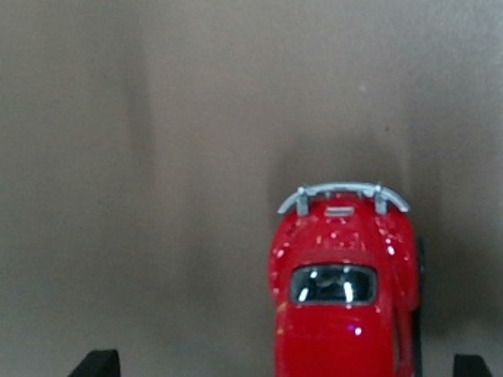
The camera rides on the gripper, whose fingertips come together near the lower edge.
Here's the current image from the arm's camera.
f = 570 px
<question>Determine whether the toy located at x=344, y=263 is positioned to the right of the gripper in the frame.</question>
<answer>Yes</answer>
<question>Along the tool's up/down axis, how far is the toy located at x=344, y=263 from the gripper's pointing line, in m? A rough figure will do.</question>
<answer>Up: 0.03 m</answer>
